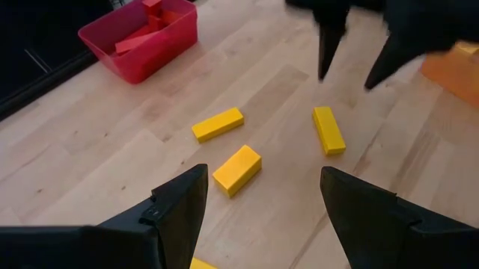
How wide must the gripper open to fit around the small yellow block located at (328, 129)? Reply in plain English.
Best guess: 1.1 inches.
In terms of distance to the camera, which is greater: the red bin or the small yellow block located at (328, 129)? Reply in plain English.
I think the red bin.
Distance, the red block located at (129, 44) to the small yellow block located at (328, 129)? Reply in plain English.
14.3 inches
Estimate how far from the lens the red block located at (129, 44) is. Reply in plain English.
Estimated at 16.6 inches.
